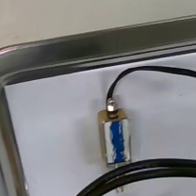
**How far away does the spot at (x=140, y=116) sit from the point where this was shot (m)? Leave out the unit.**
0.221

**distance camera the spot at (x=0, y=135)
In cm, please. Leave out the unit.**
20.3

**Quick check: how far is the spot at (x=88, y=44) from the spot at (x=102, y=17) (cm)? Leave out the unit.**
3.5

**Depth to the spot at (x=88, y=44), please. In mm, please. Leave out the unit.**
176

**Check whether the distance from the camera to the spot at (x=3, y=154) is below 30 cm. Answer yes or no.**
Yes

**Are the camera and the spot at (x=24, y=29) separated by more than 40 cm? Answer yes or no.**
No

